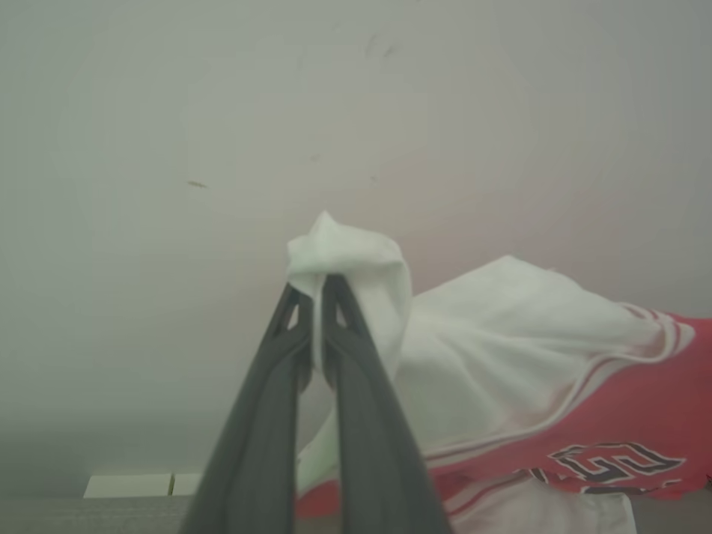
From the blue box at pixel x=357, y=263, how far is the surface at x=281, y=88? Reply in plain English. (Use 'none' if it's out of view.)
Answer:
none
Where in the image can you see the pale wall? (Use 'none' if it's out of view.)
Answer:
x=78, y=147
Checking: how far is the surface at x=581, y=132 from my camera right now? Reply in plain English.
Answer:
In camera coordinates, the surface at x=581, y=132 has a depth of 10.0 inches.
